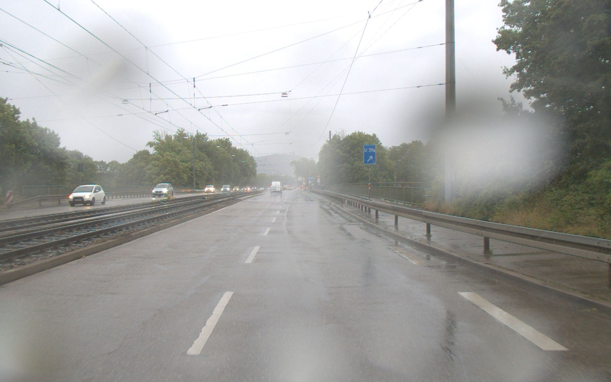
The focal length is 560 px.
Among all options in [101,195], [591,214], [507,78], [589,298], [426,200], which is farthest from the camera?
[101,195]

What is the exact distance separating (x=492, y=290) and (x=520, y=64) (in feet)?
63.7

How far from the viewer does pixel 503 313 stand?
6.89m

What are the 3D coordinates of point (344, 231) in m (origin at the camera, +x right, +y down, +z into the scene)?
(1.94, 1.92, 27.78)

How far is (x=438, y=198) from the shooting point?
27.6 metres

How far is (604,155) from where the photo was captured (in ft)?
57.2

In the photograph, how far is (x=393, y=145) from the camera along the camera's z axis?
90.0 ft

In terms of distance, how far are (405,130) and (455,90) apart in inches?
116

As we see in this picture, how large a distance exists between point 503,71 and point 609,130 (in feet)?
32.3

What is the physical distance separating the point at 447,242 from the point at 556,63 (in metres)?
6.23

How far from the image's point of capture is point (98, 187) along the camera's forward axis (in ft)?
144

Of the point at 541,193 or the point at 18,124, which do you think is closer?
the point at 541,193

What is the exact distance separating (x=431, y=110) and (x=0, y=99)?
35589 millimetres

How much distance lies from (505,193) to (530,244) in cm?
1103

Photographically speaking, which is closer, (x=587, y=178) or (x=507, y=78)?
(x=587, y=178)

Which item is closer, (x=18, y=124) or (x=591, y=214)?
(x=591, y=214)

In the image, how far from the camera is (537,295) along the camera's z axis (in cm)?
788

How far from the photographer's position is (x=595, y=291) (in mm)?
7664

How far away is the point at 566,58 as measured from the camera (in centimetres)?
1556

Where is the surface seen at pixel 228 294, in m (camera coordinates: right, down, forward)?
(-1.05, 1.35, 7.65)

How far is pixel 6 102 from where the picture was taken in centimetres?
4991

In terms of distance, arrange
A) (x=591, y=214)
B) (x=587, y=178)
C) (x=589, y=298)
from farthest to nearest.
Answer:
(x=587, y=178), (x=591, y=214), (x=589, y=298)

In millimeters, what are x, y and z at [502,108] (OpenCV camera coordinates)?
(9054, -3587, 25507)
